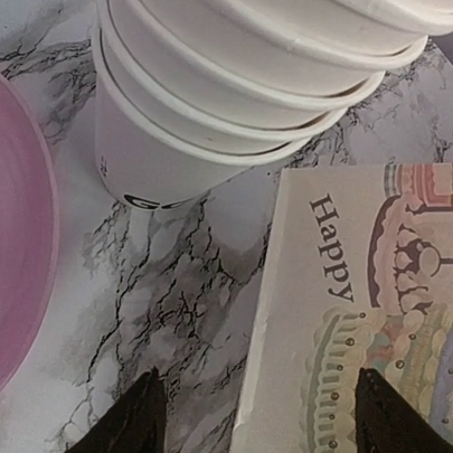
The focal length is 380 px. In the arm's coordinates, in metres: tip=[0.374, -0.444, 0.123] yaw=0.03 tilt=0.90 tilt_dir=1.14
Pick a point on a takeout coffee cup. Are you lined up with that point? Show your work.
Takeout coffee cup: at (247, 41)
Going straight down, the gripper lands at: (160, 357)
Offset right in the picture ≈ -0.028 m (measured in the arm's xy plane; from this camera angle, the point appears right of the landing spot)
Offset up in the picture ≈ 0.066 m
Picture right, in the arm's axes = (cos(yaw), sin(yaw)) = (cos(0.03), sin(0.03)) = (1.000, 0.030)
Picture up, in the arm's axes = (-sin(yaw), cos(yaw)) = (-0.030, 1.000)
Move = offset right × picture right + offset up × picture up = -0.028 × (1.000, 0.030) + 0.066 × (-0.030, 1.000) = (-0.030, 0.065) m
Target = tip + move = (0.374, -0.444) + (-0.030, 0.065) = (0.344, -0.379) m
Distance to move = √((-0.030)² + 0.065²) = 0.072 m
Lined up (within 0.02 m)? 0.072 ≥ 0.02, so no
